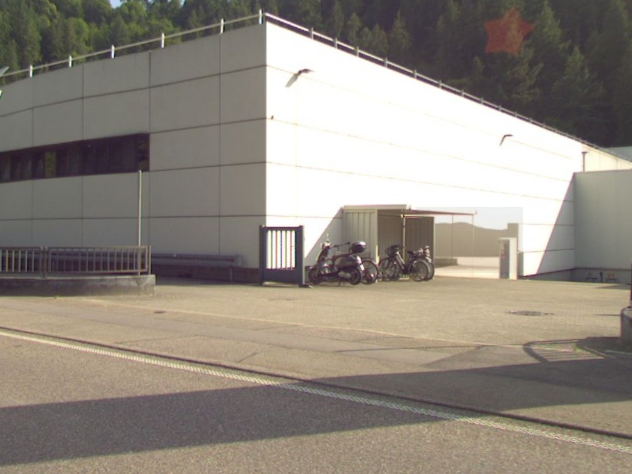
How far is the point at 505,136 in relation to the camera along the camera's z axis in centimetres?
3574

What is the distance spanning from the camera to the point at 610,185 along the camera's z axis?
45.5 metres

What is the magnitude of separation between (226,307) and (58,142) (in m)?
14.6

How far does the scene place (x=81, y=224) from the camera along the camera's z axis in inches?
907

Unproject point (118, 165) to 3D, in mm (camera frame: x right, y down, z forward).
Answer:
(-6732, -2363, 22931)

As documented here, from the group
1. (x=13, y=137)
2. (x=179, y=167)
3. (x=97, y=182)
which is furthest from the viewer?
(x=13, y=137)

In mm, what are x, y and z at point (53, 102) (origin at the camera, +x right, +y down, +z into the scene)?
(-9497, -4743, 23933)

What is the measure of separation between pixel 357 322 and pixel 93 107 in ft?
51.7

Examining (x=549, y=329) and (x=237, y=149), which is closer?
(x=549, y=329)

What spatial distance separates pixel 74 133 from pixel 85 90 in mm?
1550

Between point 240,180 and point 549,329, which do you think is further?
point 240,180

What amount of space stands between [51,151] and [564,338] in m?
20.8

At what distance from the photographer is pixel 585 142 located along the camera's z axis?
2037 inches

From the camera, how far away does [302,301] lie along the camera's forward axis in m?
14.3

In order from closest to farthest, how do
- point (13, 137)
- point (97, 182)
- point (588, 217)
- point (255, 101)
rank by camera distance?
point (255, 101), point (97, 182), point (13, 137), point (588, 217)

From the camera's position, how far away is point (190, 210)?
67.9 ft

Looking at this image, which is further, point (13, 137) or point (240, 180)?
point (13, 137)

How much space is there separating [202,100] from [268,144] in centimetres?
275

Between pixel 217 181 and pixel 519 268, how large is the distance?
74.1 feet

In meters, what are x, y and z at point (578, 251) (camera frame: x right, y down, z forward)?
(16.19, 0.86, 46.54)

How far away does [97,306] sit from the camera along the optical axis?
1159cm

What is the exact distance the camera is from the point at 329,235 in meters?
22.0

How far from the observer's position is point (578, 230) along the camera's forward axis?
153ft
